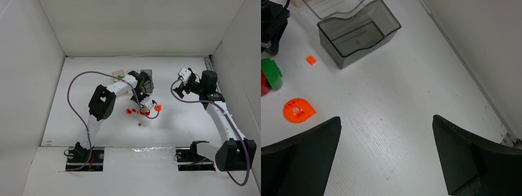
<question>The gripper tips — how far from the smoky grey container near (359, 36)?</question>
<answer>0.300 m</answer>
